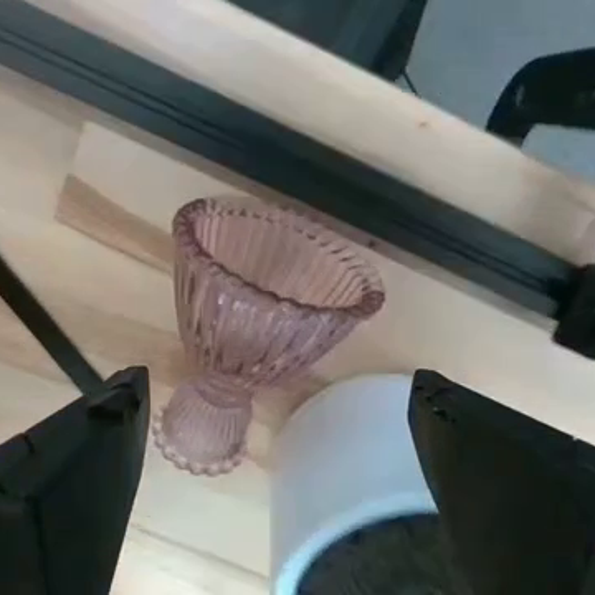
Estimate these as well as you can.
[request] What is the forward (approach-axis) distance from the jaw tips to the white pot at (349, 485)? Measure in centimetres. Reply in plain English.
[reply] About 4.9 centimeters, forward only.
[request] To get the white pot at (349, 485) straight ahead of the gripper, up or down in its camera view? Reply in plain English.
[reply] Down from the camera's view.
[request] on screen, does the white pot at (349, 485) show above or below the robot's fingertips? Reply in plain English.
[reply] The white pot at (349, 485) appears below the robot's fingertips in the camera image.
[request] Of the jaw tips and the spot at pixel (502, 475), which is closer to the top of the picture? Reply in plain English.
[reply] The jaw tips are nearer the top of the picture than the spot at pixel (502, 475).
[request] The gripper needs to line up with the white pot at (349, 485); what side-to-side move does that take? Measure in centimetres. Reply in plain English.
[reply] Estimate: 2.9 centimeters right.
